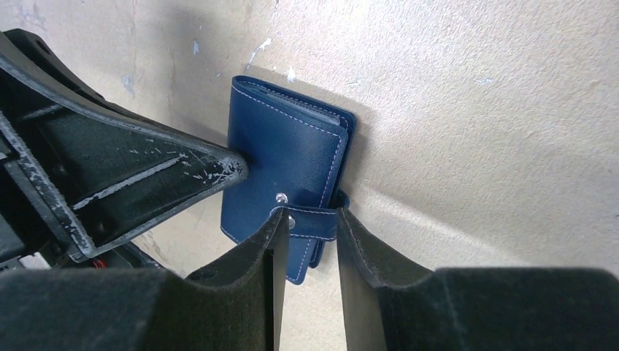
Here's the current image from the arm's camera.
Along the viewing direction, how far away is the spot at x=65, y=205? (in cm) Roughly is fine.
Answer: 13
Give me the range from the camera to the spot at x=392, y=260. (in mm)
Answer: 84
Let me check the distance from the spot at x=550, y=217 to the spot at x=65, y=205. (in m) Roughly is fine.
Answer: 0.20
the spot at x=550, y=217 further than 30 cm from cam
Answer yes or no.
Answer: No
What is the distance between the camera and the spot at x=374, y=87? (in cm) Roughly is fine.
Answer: 15
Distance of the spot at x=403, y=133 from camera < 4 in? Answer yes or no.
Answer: No
